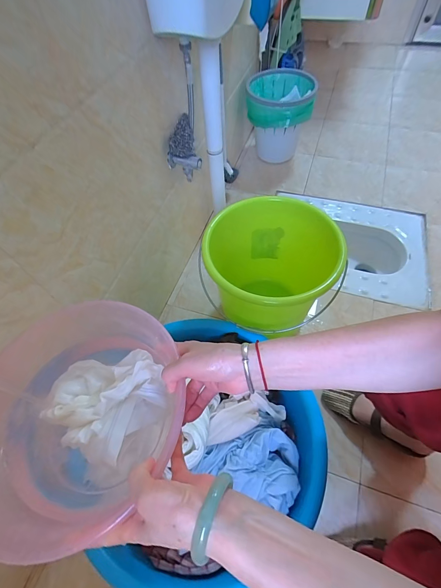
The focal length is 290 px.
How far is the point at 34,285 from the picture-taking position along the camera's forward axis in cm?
44.6

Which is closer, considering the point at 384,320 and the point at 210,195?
the point at 384,320

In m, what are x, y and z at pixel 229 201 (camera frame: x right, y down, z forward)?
(0.039, -0.383, 1.209)

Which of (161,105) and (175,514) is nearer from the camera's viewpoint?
(175,514)

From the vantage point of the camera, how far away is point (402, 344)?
28.9 cm

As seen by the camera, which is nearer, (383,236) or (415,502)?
(415,502)

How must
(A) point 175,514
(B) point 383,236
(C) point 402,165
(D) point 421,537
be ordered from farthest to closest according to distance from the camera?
(C) point 402,165 → (B) point 383,236 → (D) point 421,537 → (A) point 175,514

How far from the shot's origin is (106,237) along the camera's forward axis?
1.881ft

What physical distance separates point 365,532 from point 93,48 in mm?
1014

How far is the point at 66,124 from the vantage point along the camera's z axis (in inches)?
16.82

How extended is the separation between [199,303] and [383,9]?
1967 millimetres

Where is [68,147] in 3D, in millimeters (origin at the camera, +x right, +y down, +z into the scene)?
(-228, -221, 440)

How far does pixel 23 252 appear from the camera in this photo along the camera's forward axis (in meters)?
0.414

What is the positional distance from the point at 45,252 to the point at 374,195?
3.767ft

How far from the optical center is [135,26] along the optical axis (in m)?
0.502

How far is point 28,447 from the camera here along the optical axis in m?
0.405

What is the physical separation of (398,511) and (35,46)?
40.06 inches

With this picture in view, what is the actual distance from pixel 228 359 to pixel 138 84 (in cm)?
55.3

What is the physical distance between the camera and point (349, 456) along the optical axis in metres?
0.682

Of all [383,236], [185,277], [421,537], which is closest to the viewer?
[421,537]

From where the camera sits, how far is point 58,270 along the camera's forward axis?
1.592ft

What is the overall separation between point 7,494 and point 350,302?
0.883m

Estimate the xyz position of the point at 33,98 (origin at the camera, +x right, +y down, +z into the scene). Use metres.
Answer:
(-0.242, -0.253, 0.377)
